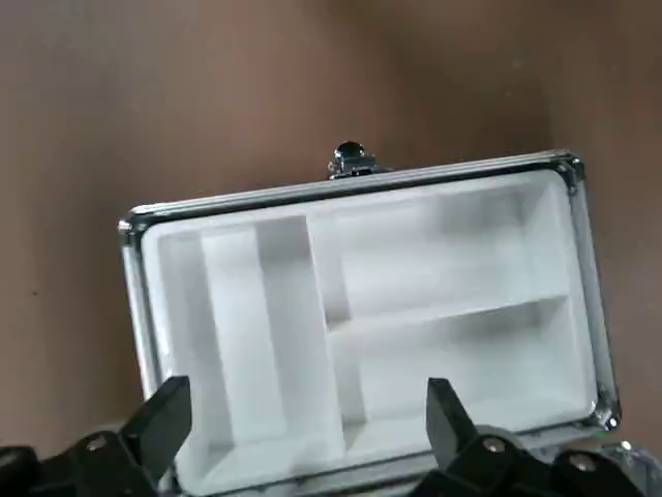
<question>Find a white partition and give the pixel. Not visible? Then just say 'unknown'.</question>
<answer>(x=362, y=321)</answer>
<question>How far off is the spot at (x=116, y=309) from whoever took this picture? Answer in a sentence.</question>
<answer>I'd say 310 mm.</answer>
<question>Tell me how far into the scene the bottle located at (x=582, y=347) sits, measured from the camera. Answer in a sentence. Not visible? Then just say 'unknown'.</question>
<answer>unknown</answer>
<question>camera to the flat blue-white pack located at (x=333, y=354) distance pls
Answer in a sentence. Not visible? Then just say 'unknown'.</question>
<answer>unknown</answer>
